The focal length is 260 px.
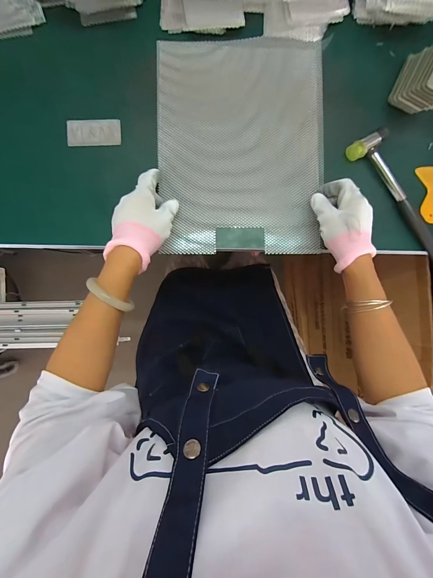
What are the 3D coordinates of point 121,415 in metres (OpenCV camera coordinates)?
(-0.108, 0.143, 0.293)

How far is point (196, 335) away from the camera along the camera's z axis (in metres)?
0.551

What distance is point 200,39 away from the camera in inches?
16.15

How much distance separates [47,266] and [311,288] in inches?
41.12

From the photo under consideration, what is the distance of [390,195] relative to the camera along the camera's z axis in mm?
407

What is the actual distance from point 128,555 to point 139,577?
13 mm

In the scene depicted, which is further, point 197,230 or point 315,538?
point 197,230

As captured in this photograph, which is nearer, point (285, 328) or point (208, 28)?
point (208, 28)

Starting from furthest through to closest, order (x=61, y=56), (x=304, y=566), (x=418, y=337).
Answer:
(x=418, y=337)
(x=61, y=56)
(x=304, y=566)

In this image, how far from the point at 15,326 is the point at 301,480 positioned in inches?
22.86

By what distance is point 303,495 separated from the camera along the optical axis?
7.76 inches

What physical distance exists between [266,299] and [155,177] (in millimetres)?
339

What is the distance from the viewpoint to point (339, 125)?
425mm

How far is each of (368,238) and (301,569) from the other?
336 millimetres

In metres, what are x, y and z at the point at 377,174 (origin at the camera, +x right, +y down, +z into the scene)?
(0.251, -0.178, 0.405)

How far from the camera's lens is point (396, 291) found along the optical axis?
1.723ft

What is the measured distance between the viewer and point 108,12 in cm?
39.6

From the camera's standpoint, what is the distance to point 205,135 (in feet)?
1.312

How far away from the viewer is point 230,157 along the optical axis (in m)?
0.407

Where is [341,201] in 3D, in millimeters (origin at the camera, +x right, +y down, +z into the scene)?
(168, -117, 349)

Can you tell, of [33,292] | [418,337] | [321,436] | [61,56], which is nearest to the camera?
[321,436]

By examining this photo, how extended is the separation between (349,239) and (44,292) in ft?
3.726

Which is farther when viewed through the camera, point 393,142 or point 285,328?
point 285,328
